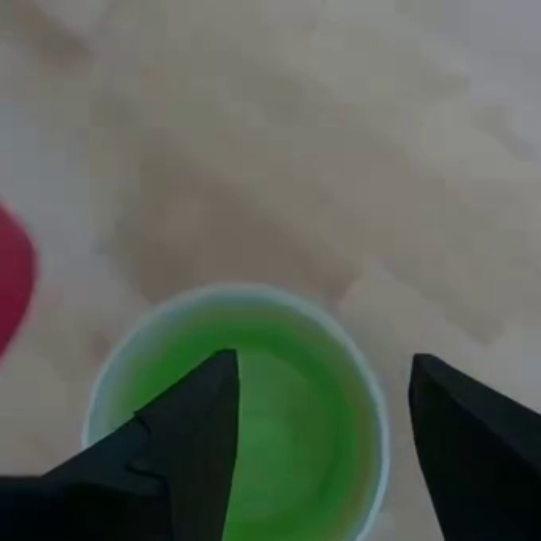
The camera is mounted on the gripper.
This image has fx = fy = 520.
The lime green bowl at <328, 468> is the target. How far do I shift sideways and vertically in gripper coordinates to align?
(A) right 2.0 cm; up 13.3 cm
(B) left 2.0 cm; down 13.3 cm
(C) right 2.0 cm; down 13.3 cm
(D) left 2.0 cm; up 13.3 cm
C
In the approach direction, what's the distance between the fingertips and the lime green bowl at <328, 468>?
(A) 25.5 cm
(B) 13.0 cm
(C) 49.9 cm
B
